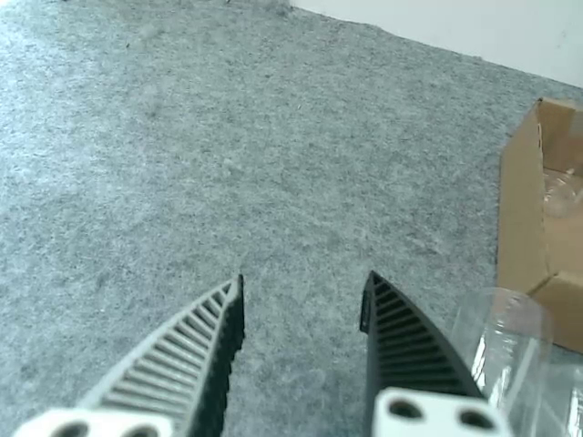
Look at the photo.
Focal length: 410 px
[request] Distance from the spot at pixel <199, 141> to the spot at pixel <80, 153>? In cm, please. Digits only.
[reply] 8.2
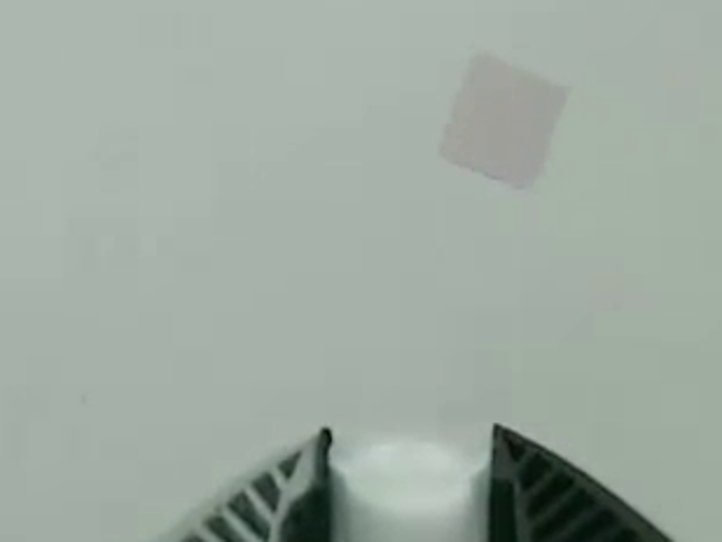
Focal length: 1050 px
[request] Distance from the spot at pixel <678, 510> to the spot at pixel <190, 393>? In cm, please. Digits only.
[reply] 29.2
